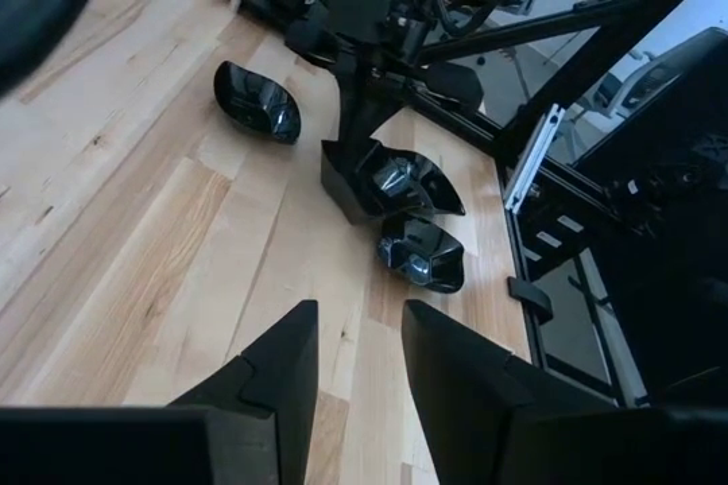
(1) Would you say the end effector should go up or down, in its camera view, to point directly at the pointed black dish at x=256, y=101?
Solution: up
(2) How far ahead, along the approach direction, is the pointed black dish at x=256, y=101 from the gripper fingers (centimeters)? Round it. Just the number.
Solution: 33
(3) Give the lateral move that would center the gripper on the pointed black dish at x=256, y=101. [centimeters] Round it. Just the number. Count right as positive.
Solution: -7
